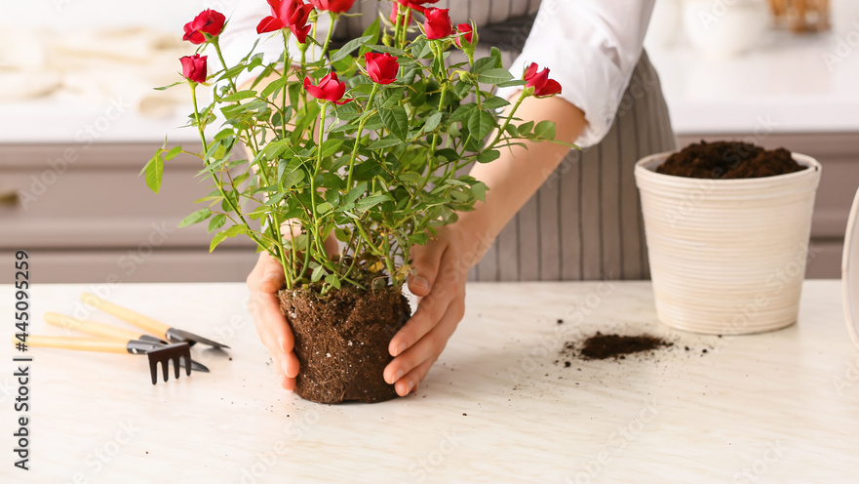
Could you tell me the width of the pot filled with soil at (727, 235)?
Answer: 0.19 metres
